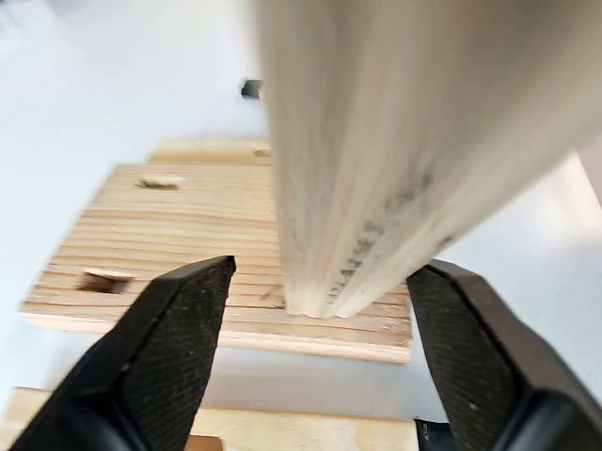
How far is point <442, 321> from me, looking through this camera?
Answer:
Approximately 7.2 centimeters.
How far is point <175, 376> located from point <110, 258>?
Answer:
Approximately 15.7 centimeters.
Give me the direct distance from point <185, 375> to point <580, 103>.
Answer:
Approximately 9.4 centimeters.
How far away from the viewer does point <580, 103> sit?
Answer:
Approximately 4.6 centimeters.
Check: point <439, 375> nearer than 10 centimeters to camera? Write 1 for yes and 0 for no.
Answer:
1
